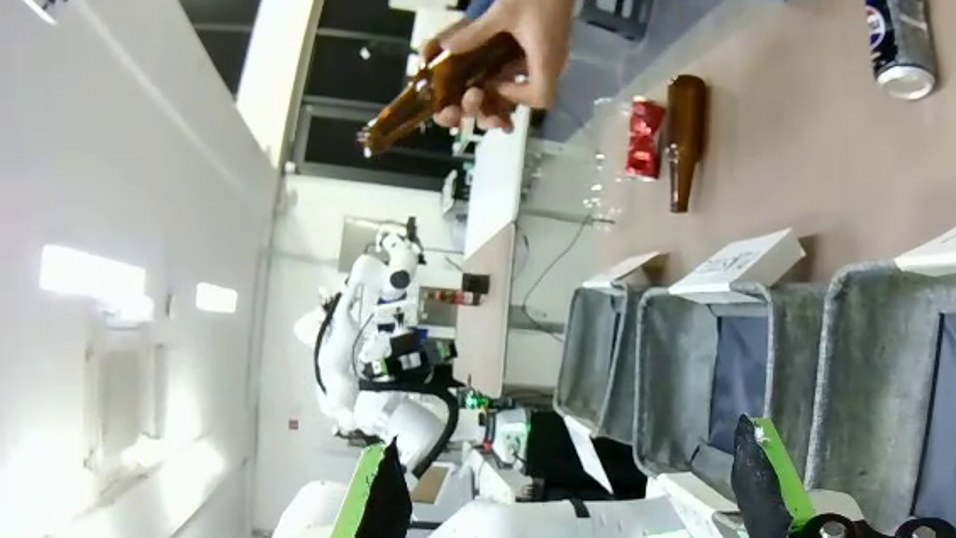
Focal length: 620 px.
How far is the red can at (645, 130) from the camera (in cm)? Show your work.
Actual span ≈ 10.7 cm
Endpoints: (641, 176), (649, 100)
Span in the image = sqrt((649 - 641)^2 + (176 - 100)^2) = 76 px
Depth = focal length * actual span / span in the image = 620 * 10.7 / 76 = 87.3 cm
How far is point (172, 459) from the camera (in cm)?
319.1
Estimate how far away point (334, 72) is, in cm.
522.2
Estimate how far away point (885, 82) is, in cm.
40.8
